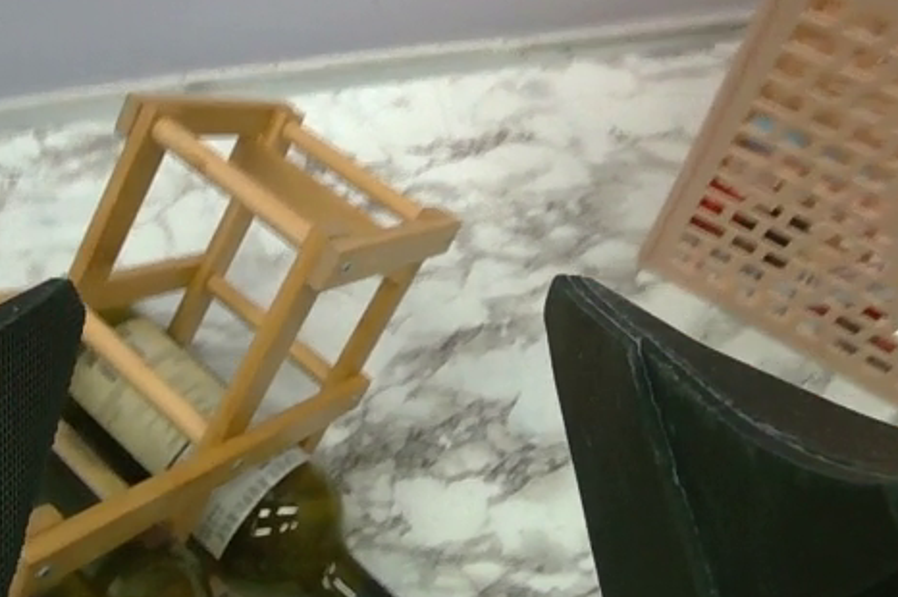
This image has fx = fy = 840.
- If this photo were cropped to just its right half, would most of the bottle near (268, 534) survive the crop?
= no
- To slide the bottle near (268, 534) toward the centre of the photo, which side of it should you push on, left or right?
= left
